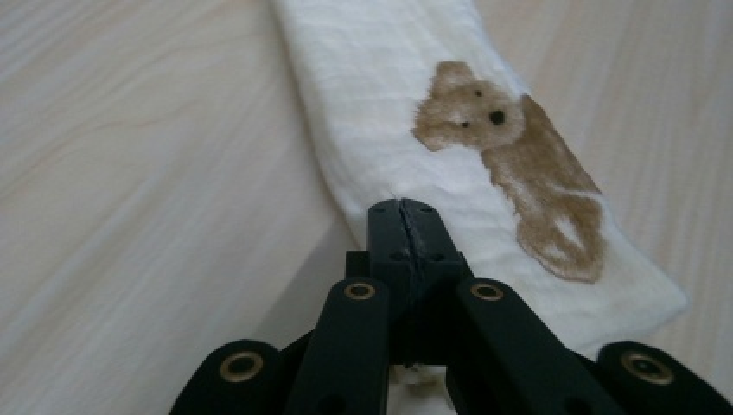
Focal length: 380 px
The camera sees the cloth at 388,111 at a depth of 5 inches.
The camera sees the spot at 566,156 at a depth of 5 inches.
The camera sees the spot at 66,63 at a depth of 5 inches.
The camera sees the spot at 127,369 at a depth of 4 inches.
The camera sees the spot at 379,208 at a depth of 4 inches.
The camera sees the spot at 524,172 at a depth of 4 inches.
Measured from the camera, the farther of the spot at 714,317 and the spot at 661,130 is the spot at 661,130.
